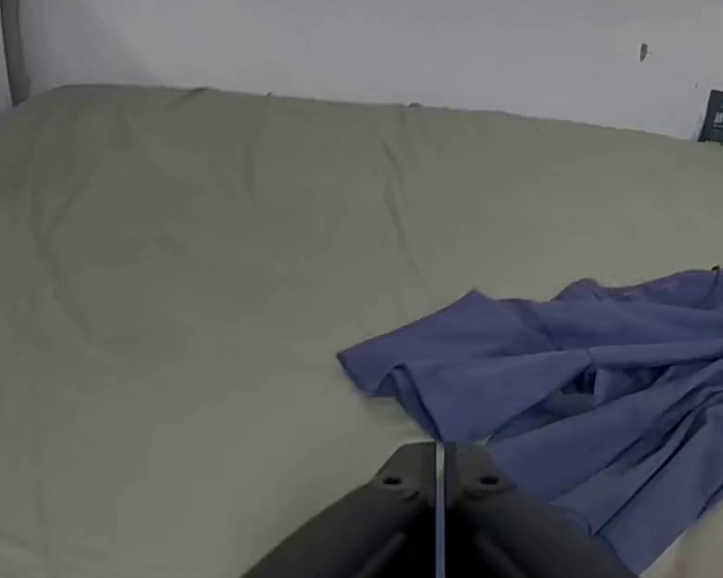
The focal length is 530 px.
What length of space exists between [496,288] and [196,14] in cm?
99.0

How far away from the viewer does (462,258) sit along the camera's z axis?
0.60 meters

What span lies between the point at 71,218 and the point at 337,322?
1.267 feet

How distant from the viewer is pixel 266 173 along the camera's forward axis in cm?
75.1

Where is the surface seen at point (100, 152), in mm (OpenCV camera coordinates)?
(-430, -207, 781)

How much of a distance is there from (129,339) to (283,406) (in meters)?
0.17

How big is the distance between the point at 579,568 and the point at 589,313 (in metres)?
0.46

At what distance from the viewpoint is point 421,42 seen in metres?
1.09

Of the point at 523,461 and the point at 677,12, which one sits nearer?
the point at 523,461

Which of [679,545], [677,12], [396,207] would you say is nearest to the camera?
[679,545]

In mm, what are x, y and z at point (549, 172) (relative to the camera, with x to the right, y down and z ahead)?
(311, -191, 819)

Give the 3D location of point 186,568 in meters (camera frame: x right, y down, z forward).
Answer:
(-0.117, 0.182, 0.306)

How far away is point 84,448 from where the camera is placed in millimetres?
369

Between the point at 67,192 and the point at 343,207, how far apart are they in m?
0.39

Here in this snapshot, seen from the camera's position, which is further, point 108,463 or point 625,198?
point 625,198

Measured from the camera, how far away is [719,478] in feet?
1.13

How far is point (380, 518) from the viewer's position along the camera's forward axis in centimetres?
8.4

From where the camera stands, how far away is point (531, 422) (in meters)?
0.40

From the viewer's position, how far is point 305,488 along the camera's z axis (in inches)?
14.18

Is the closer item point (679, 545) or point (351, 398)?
point (679, 545)

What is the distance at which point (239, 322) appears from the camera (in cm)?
49.2

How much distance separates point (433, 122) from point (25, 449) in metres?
0.87

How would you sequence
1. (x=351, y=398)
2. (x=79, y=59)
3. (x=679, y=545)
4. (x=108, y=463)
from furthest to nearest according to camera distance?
(x=79, y=59)
(x=351, y=398)
(x=108, y=463)
(x=679, y=545)
